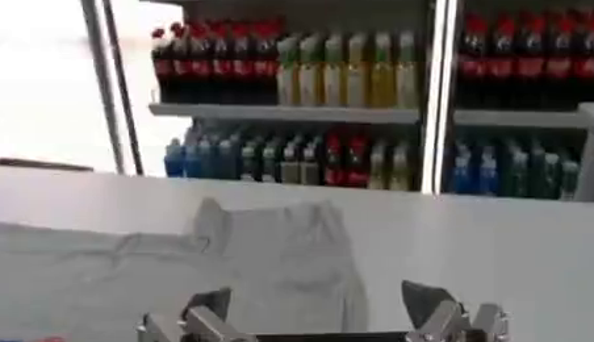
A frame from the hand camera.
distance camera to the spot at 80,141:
247 centimeters
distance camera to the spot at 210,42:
141 centimeters
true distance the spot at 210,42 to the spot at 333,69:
40 centimeters
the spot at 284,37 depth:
142 centimeters
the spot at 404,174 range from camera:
134 centimeters
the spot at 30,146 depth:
260 centimeters
